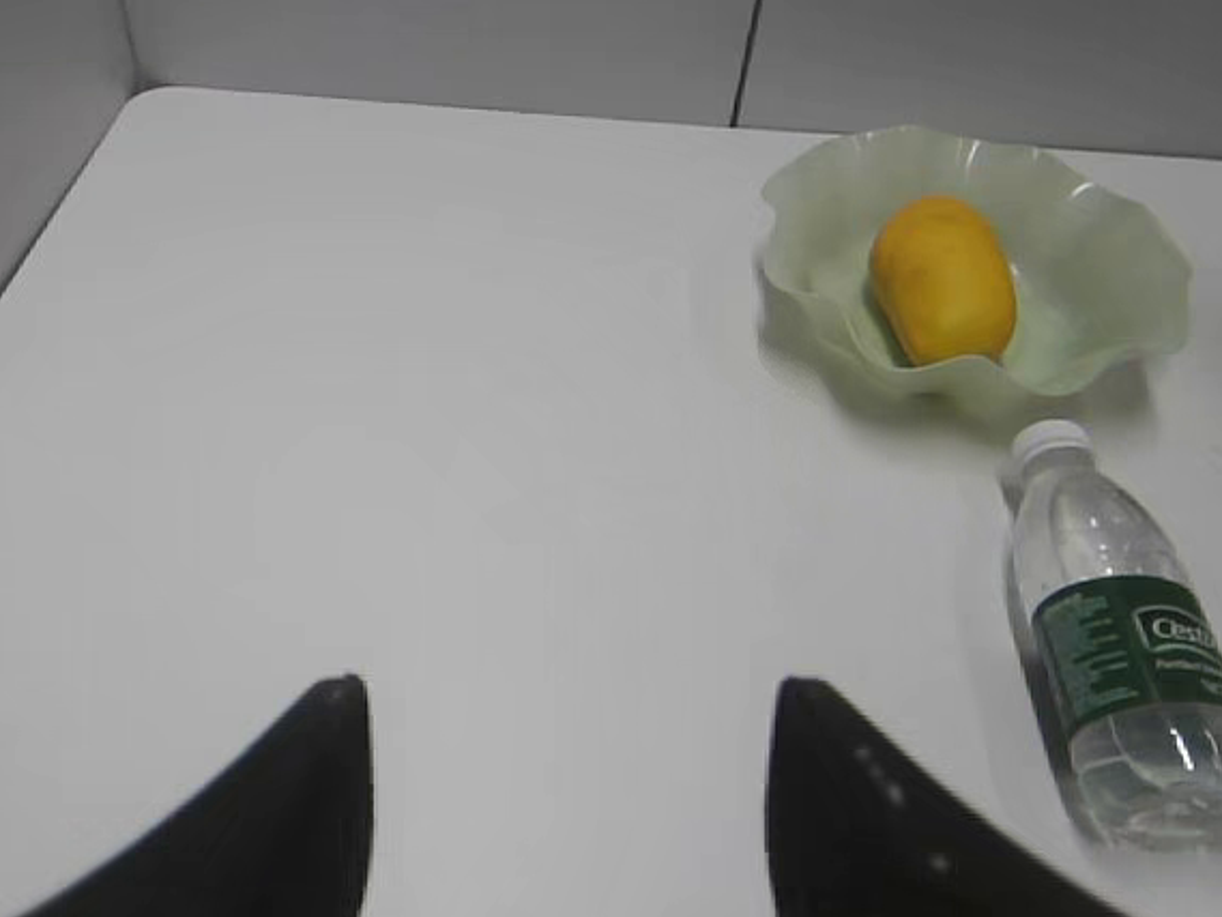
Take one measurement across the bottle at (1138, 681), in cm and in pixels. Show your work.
Actual size ≈ 17.7 cm
Edge pixels: (1058, 421), (1189, 846)
Size in the image = √((1189 - 1058)² + (846 - 421)²) = 445 px
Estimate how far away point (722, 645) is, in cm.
42.5
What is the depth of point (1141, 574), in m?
0.384
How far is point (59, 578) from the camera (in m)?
0.430
